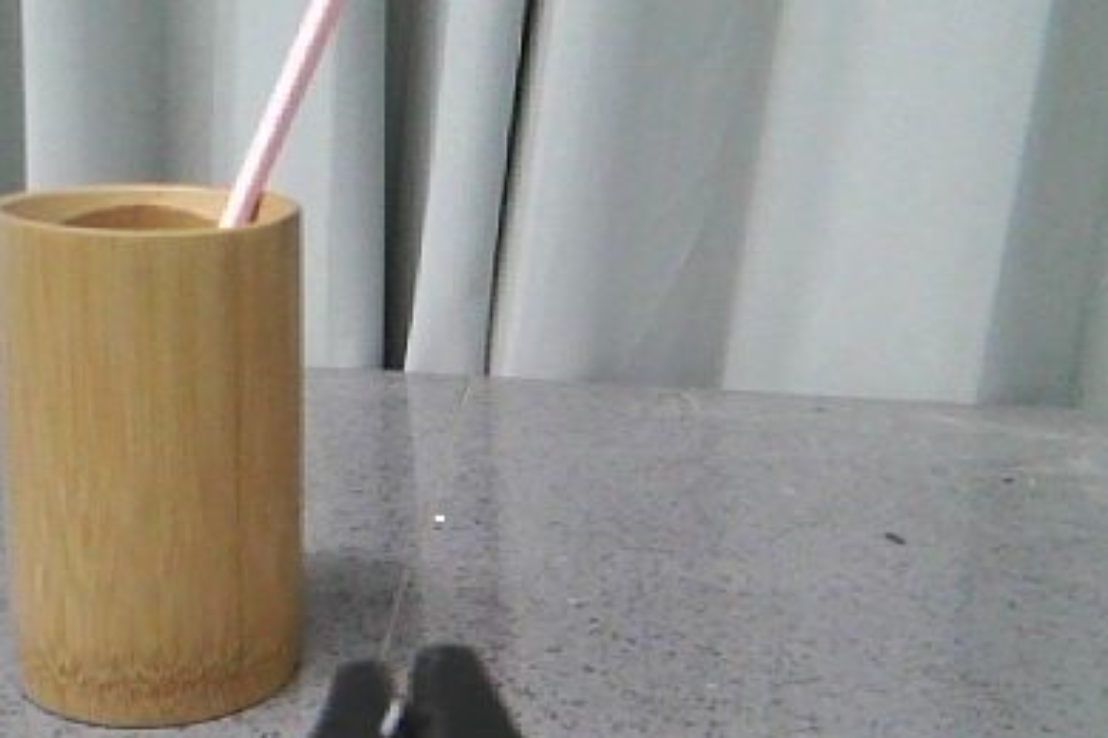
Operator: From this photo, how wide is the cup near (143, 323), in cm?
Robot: The real width of the cup near (143, 323) is roughly 7.5 cm.
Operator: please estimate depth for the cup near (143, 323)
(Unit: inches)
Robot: The estimated depth of the cup near (143, 323) from the camera is 12.8 in.
